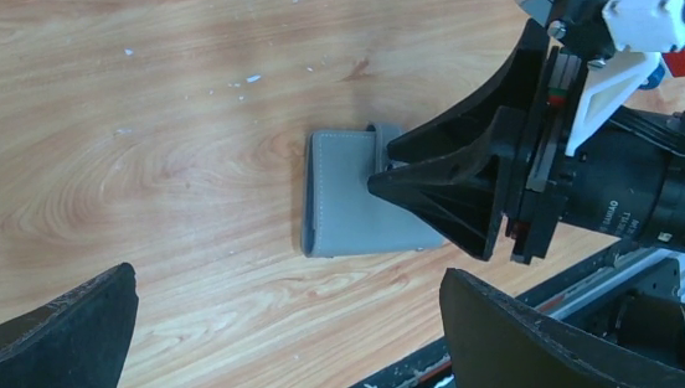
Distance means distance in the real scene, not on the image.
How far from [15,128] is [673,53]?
506 mm

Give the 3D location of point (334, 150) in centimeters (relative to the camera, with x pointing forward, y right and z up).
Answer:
(32.4, -0.6, 2.6)

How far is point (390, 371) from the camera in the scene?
384 mm

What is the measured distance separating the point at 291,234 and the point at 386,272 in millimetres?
82

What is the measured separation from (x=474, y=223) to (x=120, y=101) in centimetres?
19.3

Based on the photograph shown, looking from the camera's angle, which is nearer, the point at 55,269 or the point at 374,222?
the point at 55,269

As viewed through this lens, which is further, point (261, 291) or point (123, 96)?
point (261, 291)

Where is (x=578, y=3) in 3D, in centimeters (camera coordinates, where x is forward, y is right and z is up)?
(17.8, 7.4, 6.0)

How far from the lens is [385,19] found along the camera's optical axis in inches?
13.98

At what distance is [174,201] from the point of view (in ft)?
0.930

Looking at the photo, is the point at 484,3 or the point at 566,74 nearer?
the point at 566,74

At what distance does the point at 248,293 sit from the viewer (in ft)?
1.028

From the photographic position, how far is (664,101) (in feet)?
1.828

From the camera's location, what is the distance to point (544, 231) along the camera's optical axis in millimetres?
252

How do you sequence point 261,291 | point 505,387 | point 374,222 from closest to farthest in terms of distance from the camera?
point 505,387 → point 261,291 → point 374,222

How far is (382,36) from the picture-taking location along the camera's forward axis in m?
0.355

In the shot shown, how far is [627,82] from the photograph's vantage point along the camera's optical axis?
206 millimetres

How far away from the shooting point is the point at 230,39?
0.296 m

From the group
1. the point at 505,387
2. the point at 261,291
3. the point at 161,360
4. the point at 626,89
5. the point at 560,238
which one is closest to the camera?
the point at 505,387

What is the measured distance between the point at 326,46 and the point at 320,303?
161 mm

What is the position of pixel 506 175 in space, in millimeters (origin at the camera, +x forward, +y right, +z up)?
(235, 69, 8)

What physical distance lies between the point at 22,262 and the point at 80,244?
0.089 feet

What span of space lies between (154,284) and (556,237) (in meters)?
0.347
